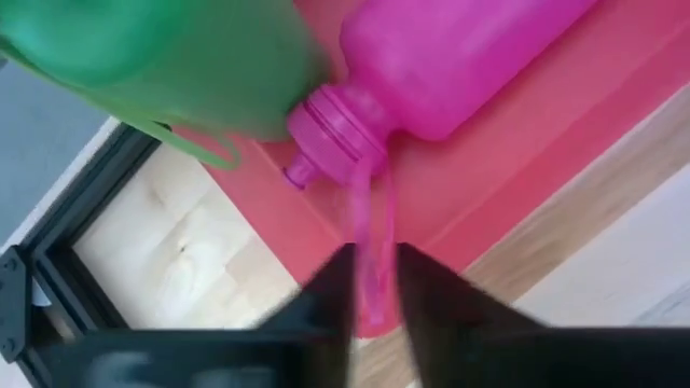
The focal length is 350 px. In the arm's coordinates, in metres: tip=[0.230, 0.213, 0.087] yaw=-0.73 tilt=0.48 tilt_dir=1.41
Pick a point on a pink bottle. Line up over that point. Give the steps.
Pink bottle: at (437, 52)
Going straight down, the gripper lands at: (410, 237)
Offset right in the image ≈ 0.019 m
Offset up in the image ≈ 0.078 m
Image right, in the arm's axes = (cos(yaw), sin(yaw)) = (cos(-0.73), sin(-0.73)) = (0.745, -0.667)
Image up, in the arm's axes = (-sin(yaw), cos(yaw)) = (0.667, 0.745)
Move = offset right * image right + offset up * image up = 0.019 * (0.745, -0.667) + 0.078 * (0.667, 0.745) = (0.066, 0.045) m
New position = tip + move = (0.230, 0.213) + (0.066, 0.045) = (0.296, 0.258) m
Length of the move = sqrt(0.066^2 + 0.045^2) = 0.080 m
Lined up to begin with (within 0.02 m)? 0.080 >= 0.02, so no
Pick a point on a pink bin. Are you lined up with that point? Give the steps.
Pink bin: at (475, 179)
Going straight down, the gripper lands at: (410, 237)
Offset right in the image ≈ 0.037 m
Offset up in the image ≈ 0.034 m
Image right, in the arm's axes = (cos(yaw), sin(yaw)) = (cos(-0.73), sin(-0.73)) = (0.745, -0.667)
Image up, in the arm's axes = (-sin(yaw), cos(yaw)) = (0.667, 0.745)
Move = offset right * image right + offset up * image up = 0.037 * (0.745, -0.667) + 0.034 * (0.667, 0.745) = (0.050, 0.001) m
New position = tip + move = (0.230, 0.213) + (0.050, 0.001) = (0.280, 0.214) m
Length of the move = sqrt(0.050^2 + 0.001^2) = 0.050 m
Lined up (within 0.02 m)? 0.050 >= 0.02, so no
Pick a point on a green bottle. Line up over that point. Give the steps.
Green bottle: at (207, 65)
Going straight down, the gripper lands at: (410, 237)
Offset right in the image ≈ -0.050 m
Offset up in the image ≈ 0.060 m
Image right, in the arm's axes = (cos(yaw), sin(yaw)) = (cos(-0.73), sin(-0.73)) = (0.745, -0.667)
Image up, in the arm's axes = (-sin(yaw), cos(yaw)) = (0.667, 0.745)
Move = offset right * image right + offset up * image up = -0.050 * (0.745, -0.667) + 0.060 * (0.667, 0.745) = (0.003, 0.078) m
New position = tip + move = (0.230, 0.213) + (0.003, 0.078) = (0.233, 0.291) m
Length of the move = sqrt(0.003^2 + 0.078^2) = 0.078 m
Lined up to begin with (within 0.02 m)? 0.078 >= 0.02, so no
